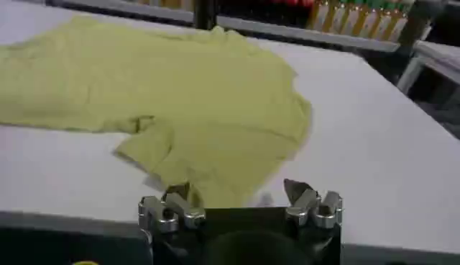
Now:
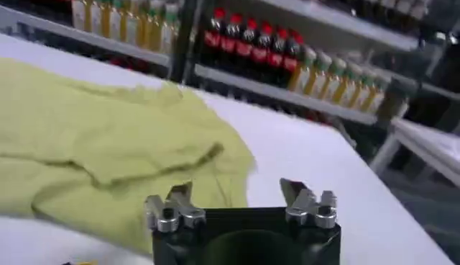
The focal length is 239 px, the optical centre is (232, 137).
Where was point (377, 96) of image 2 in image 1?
[400, 21]
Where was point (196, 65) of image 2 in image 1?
[217, 16]
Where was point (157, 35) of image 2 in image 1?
out of view
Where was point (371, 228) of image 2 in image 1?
[386, 117]
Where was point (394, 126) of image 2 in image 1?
[417, 49]
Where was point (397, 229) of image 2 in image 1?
[408, 117]
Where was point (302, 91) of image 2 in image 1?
[322, 27]
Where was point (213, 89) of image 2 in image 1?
hidden
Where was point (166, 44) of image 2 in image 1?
[186, 0]
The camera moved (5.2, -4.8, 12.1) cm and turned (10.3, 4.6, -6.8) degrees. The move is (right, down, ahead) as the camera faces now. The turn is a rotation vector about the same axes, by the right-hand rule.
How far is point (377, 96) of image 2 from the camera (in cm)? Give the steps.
In image 1: (400, 21)
Lens distortion: small
With the camera's turn undone = (400, 21) rotated by (-10.3, -4.6, 6.8) degrees = (373, 91)
Parallax in y = 91 − 96 = -5 px, too small to triangulate
Estimated depth ≈ 109.9 cm
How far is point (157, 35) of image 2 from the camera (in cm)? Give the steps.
In image 1: out of view, so can't triangulate
Estimated depth ≈ 101.9 cm
